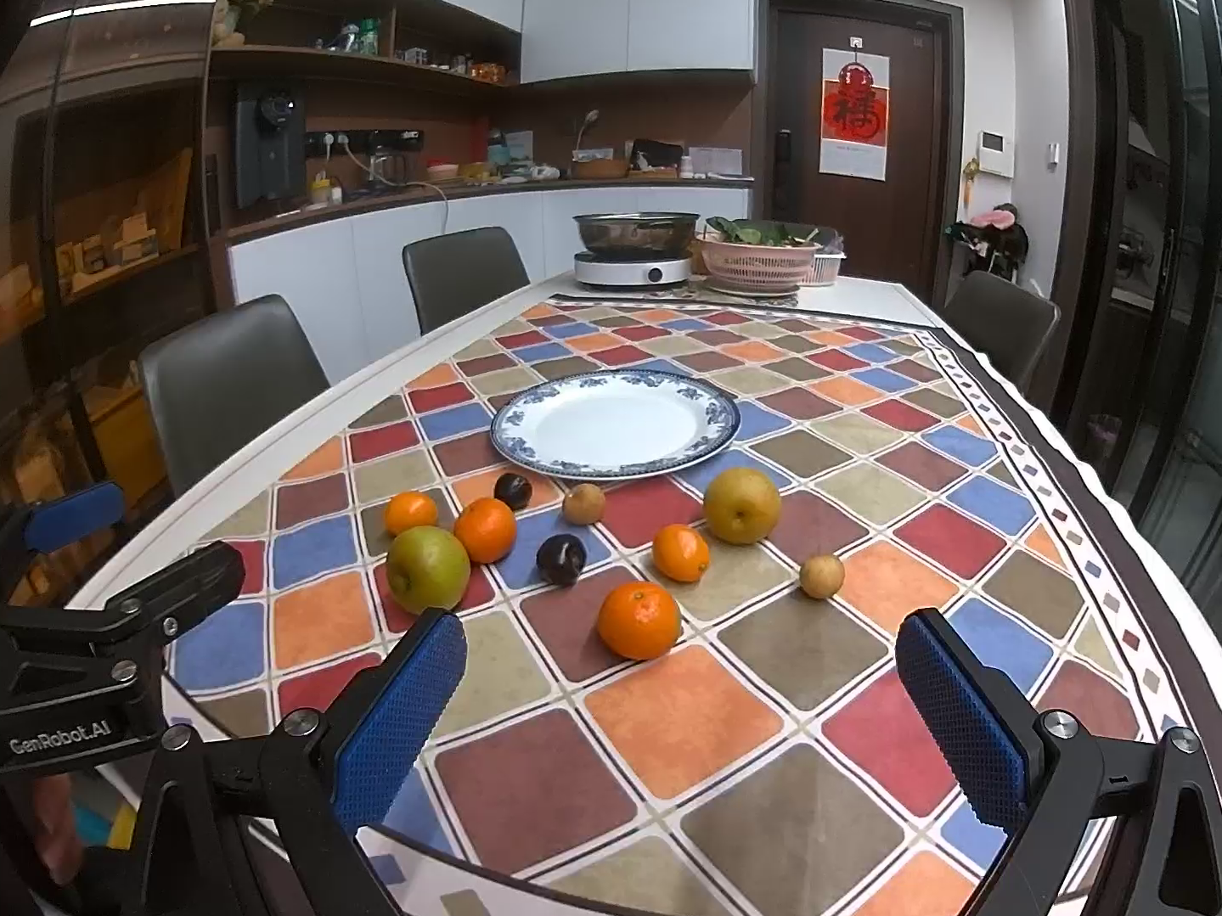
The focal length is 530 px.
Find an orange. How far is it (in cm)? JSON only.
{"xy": [638, 615], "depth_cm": 23.1}
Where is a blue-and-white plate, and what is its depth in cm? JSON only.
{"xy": [619, 424], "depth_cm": 45.9}
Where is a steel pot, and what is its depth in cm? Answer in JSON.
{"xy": [623, 237], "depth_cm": 93.9}
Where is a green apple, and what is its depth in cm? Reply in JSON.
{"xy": [425, 562], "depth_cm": 23.9}
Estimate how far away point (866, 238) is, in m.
2.290
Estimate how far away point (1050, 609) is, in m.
0.259
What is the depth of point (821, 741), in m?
0.199
